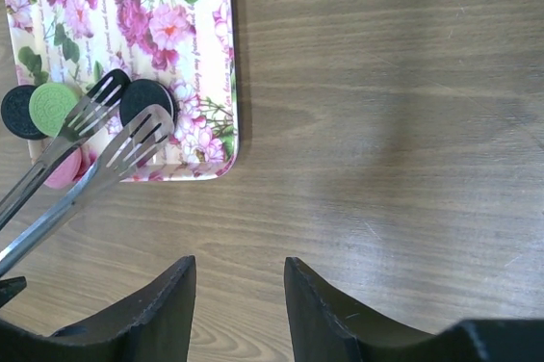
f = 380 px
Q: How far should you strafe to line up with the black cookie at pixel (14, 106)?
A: 190 millimetres to the left.
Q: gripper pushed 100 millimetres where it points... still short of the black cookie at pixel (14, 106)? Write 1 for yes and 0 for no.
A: 1
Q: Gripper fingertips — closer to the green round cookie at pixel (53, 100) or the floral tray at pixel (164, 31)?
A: The floral tray.
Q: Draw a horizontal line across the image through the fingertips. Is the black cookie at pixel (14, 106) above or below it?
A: Above.
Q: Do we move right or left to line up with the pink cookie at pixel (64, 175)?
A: Left.
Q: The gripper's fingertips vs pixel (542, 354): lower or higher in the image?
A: Higher.
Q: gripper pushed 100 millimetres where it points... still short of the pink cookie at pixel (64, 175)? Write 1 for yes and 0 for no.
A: 1
